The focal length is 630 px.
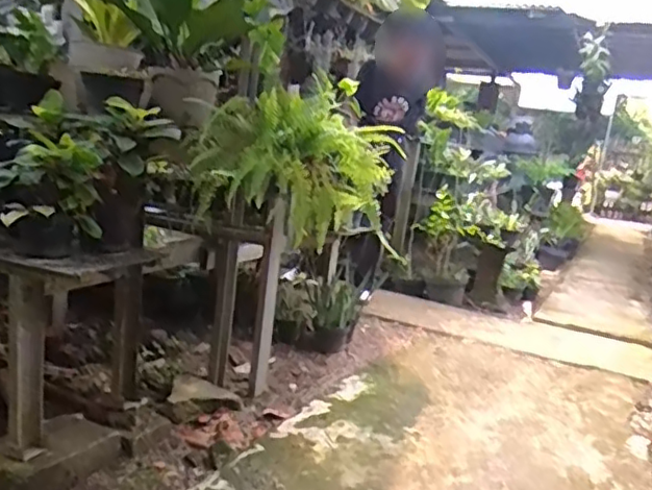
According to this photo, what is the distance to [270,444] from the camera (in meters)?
1.950

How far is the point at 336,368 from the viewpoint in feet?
8.803

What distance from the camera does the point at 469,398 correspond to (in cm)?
245.2

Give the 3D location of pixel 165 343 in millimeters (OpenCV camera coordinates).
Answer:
(-668, 409, 2636)

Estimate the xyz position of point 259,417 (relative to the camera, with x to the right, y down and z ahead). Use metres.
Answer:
(-0.229, 0.597, 2.199)

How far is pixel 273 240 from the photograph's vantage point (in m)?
2.218

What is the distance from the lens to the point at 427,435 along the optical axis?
6.860 ft

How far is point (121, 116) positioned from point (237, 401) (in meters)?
1.092

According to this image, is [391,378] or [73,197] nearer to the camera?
[73,197]

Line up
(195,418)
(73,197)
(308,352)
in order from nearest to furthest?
(73,197)
(195,418)
(308,352)

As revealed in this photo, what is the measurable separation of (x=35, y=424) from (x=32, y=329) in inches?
9.99

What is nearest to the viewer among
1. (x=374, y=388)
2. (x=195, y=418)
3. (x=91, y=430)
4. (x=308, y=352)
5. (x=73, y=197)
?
(x=73, y=197)

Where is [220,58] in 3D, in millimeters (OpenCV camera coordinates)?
(-360, -633, 2162)

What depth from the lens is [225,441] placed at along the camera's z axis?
6.591 ft

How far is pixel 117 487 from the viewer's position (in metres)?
1.666

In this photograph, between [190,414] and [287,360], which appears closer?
[190,414]

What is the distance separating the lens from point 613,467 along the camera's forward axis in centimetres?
201.2

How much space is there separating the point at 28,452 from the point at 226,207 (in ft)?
3.016

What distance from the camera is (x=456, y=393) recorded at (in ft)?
8.206

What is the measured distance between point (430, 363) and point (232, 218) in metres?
1.199

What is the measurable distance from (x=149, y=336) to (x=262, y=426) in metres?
0.737

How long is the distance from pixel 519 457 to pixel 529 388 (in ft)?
2.318

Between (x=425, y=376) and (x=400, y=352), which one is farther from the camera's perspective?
(x=400, y=352)
